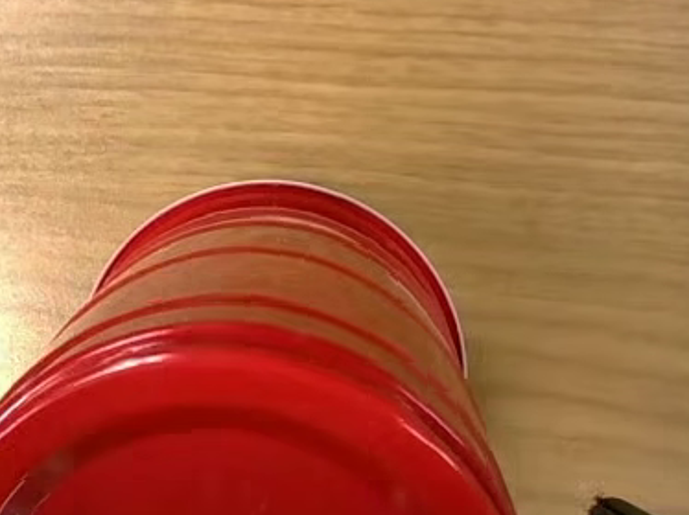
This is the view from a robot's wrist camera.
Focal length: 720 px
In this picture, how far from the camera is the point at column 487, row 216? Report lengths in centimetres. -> 17.9 centimetres
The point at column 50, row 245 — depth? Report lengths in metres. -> 0.173 metres
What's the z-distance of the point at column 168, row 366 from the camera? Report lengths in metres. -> 0.063 metres
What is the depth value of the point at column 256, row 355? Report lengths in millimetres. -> 65 millimetres
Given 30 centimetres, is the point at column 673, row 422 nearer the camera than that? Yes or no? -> Yes
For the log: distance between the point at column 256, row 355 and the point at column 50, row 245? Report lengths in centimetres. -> 12.8 centimetres
